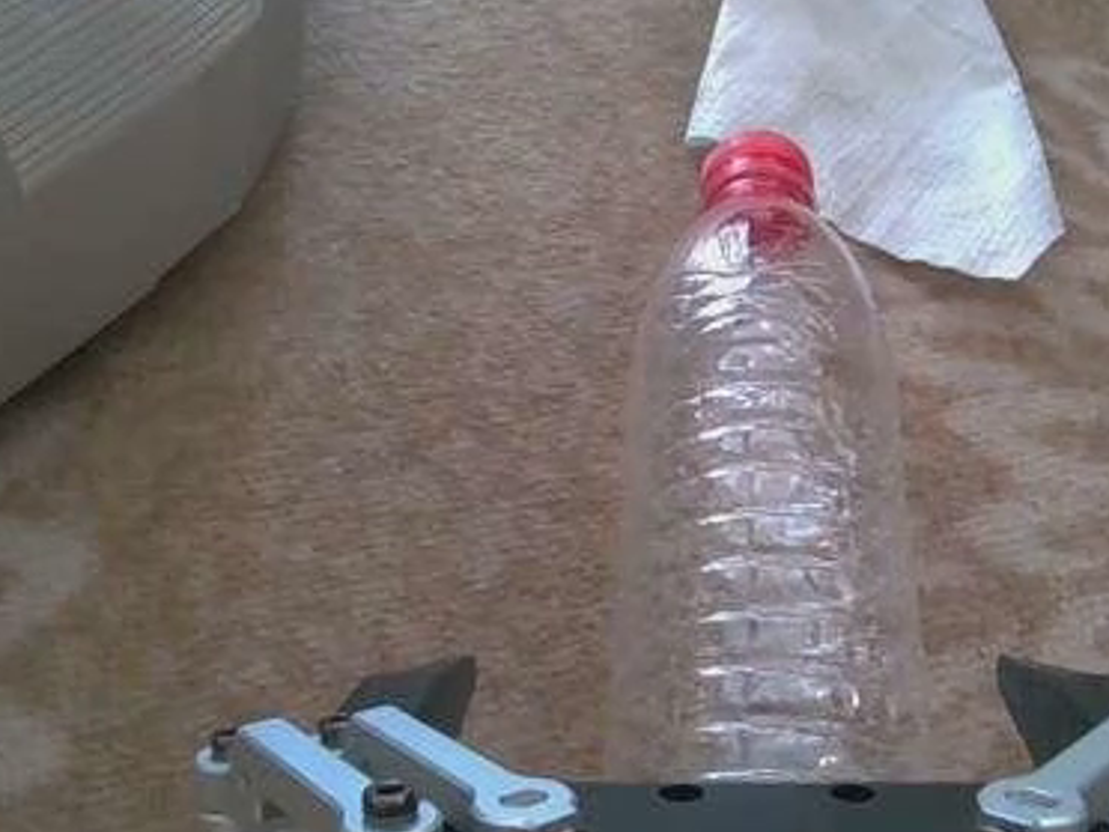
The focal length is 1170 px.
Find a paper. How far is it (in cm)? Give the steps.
Pixel: (857, 46)
Edge pixels: (716, 25), (1031, 115)
Size in pixels = √((1031 − 716)² + (115 − 25)²) = 328 px
Physical size ≈ 11.3 cm
Distance from the camera = focal length × physical size / size in pixels = 1170 × 11.3 / 328 = 40.3 cm
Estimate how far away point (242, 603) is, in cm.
27.9
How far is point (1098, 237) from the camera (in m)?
0.372
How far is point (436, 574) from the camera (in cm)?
28.7
